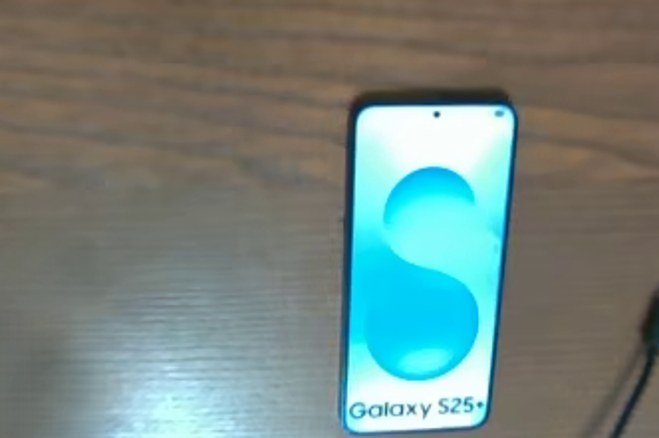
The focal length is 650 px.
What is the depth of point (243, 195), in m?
0.288
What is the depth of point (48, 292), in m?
0.291
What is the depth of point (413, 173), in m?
0.283
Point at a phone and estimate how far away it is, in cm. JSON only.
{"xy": [427, 137], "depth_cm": 27.9}
